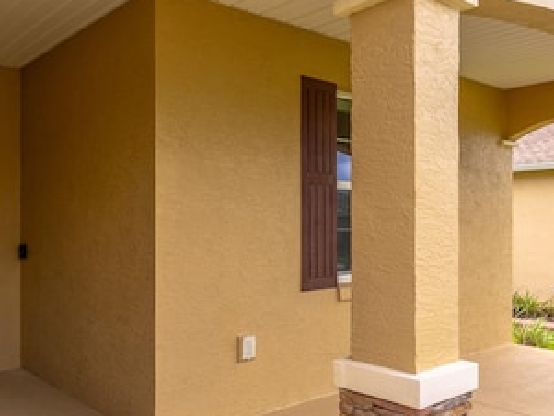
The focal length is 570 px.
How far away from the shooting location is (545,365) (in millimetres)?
5917

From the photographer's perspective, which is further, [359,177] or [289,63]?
[289,63]

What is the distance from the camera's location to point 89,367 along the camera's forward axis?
419cm

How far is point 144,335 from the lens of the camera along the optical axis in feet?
11.8

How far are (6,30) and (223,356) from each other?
9.70ft

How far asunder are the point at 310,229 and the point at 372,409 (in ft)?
7.61

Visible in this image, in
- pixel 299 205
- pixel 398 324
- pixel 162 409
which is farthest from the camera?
pixel 299 205

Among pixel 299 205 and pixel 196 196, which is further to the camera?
pixel 299 205

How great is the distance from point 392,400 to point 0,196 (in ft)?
14.1

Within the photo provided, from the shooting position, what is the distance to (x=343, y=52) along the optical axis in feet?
16.0

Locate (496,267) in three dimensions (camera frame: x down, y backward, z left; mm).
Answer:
(703, -6744, -2504)

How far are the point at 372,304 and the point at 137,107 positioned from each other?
2.20 m

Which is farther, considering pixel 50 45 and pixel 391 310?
pixel 50 45

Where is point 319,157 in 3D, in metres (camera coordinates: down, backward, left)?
(-0.40, -4.64, -0.33)

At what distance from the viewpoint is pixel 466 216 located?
6373 millimetres

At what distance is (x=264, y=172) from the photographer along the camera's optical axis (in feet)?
13.8

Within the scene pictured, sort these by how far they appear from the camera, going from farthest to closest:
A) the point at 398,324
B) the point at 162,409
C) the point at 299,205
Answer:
the point at 299,205 → the point at 162,409 → the point at 398,324

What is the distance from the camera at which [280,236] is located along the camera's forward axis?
4282 mm

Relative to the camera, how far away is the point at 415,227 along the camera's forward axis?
219 centimetres

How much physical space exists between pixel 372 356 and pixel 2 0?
10.8 ft

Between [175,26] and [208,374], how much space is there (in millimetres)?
2321

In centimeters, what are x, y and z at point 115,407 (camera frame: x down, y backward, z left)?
(142, -389, 115)

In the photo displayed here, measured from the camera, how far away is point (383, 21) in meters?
2.36
